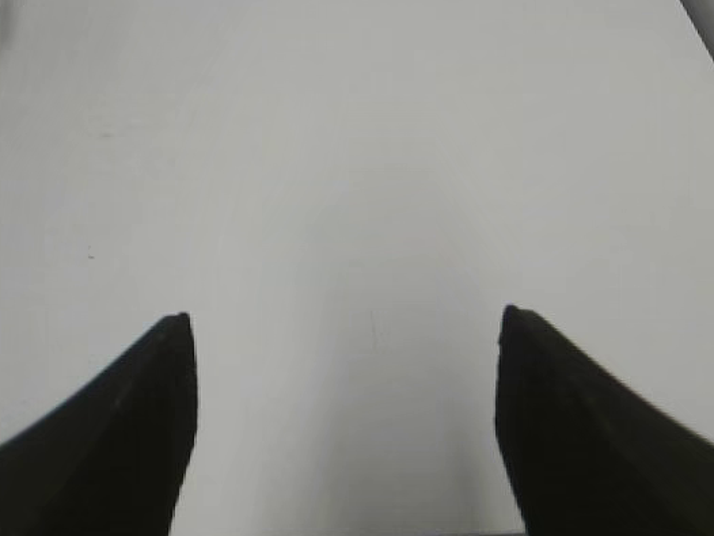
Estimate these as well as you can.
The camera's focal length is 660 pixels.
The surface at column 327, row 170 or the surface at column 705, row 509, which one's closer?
The surface at column 705, row 509
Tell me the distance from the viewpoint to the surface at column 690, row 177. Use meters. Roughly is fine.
Around 0.43 m
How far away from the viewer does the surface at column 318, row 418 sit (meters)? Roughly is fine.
Around 0.35 m
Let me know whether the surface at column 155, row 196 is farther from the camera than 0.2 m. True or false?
True
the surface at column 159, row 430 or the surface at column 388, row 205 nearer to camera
The surface at column 159, row 430
